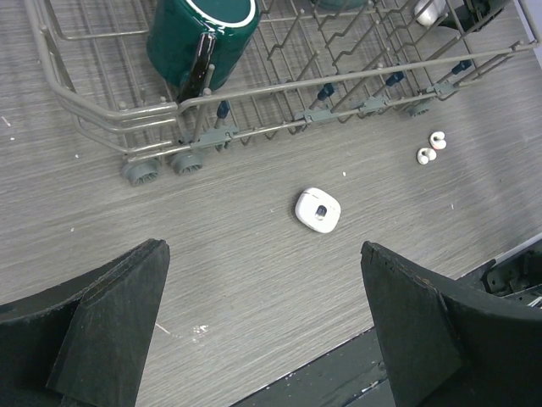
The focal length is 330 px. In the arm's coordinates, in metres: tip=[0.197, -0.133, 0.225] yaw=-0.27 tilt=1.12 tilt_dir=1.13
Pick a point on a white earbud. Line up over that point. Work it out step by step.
White earbud: pixel (437, 142)
Going straight down, the gripper lands at: (198, 263)
Error right in the image: about 0.338 m
Error up in the image: about 0.178 m
Image right, in the arm's axes = (cos(yaw), sin(yaw)) = (cos(-0.27), sin(-0.27)) = (0.964, -0.267)
Image up, in the arm's axes = (-sin(yaw), cos(yaw)) = (0.267, 0.964)
Move = error right * image right + error up * image up = 0.338 * (0.964, -0.267) + 0.178 * (0.267, 0.964) = (0.373, 0.081) m
Goal = tip + move = (0.197, -0.133) + (0.373, 0.081) = (0.570, -0.052) m
Distance to move = sqrt(0.373^2 + 0.081^2) = 0.382 m
Lined up before moving (within 0.02 m)? 0.382 >= 0.02, so no
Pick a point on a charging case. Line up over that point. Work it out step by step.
Charging case: pixel (317, 208)
Going straight down, the gripper lands at: (198, 263)
Error right in the image: about 0.128 m
Error up in the image: about 0.062 m
Image right, in the arm's axes = (cos(yaw), sin(yaw)) = (cos(-0.27), sin(-0.27)) = (0.964, -0.267)
Image up, in the arm's axes = (-sin(yaw), cos(yaw)) = (0.267, 0.964)
Move = error right * image right + error up * image up = 0.128 * (0.964, -0.267) + 0.062 * (0.267, 0.964) = (0.140, 0.026) m
Goal = tip + move = (0.197, -0.133) + (0.140, 0.026) = (0.337, -0.107) m
Distance to move = sqrt(0.140^2 + 0.026^2) = 0.142 m
Lined up before moving (within 0.02 m)? 0.142 >= 0.02, so no
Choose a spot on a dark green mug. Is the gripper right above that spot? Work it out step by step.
Dark green mug: pixel (195, 34)
Going straight down, the gripper lands at: (198, 263)
Error right in the image: about -0.025 m
Error up in the image: about 0.178 m
Image right, in the arm's axes = (cos(yaw), sin(yaw)) = (cos(-0.27), sin(-0.27)) = (0.964, -0.267)
Image up, in the arm's axes = (-sin(yaw), cos(yaw)) = (0.267, 0.964)
Move = error right * image right + error up * image up = -0.025 * (0.964, -0.267) + 0.178 * (0.267, 0.964) = (0.023, 0.178) m
Goal = tip + move = (0.197, -0.133) + (0.023, 0.178) = (0.220, 0.045) m
Distance to move = sqrt(0.023^2 + 0.178^2) = 0.179 m
Lined up (within 0.02 m)? 0.179 >= 0.02, so no
